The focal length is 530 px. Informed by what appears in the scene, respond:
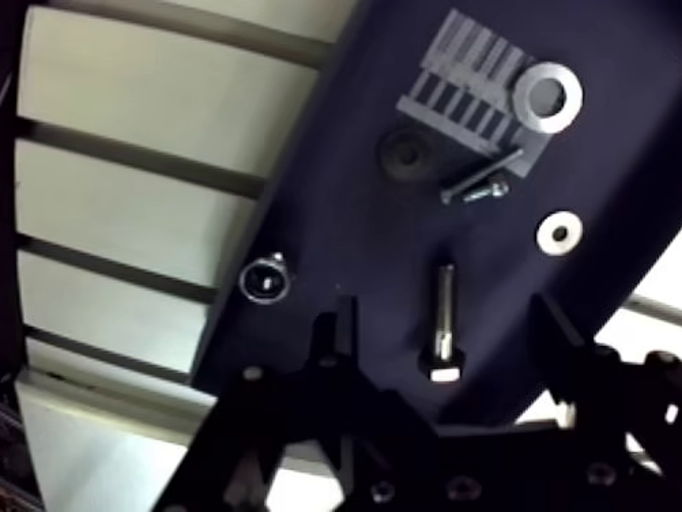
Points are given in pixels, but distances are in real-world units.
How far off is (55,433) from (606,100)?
28.6cm

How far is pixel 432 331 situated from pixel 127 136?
0.13 meters

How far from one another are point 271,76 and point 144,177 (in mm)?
58

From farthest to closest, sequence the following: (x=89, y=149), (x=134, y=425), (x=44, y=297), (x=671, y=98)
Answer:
(x=134, y=425) > (x=44, y=297) > (x=89, y=149) > (x=671, y=98)

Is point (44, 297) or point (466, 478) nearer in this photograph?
point (466, 478)

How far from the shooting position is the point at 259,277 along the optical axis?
0.18 metres

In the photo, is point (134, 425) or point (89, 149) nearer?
point (89, 149)

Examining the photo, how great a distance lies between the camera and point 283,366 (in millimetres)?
208

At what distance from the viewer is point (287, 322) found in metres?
0.20

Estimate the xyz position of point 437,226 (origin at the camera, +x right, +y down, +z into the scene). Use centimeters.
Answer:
(3.3, -1.0, 17.7)

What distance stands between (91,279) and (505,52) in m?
0.17

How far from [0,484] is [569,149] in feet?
6.30

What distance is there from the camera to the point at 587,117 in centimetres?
15.5

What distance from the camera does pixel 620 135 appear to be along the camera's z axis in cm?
15.8

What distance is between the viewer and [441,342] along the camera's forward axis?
0.19 m

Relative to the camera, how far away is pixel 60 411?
0.722 ft

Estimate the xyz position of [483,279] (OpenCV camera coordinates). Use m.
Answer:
(0.053, 0.009, 0.188)

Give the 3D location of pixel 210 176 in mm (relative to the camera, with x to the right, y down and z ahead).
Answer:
(-46, -28, 178)

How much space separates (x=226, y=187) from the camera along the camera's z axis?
17.9cm

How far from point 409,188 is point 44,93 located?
131 mm

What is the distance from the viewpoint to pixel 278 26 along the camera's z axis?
147mm

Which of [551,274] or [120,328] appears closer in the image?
[551,274]

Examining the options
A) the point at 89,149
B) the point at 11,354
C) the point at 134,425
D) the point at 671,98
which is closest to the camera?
the point at 671,98
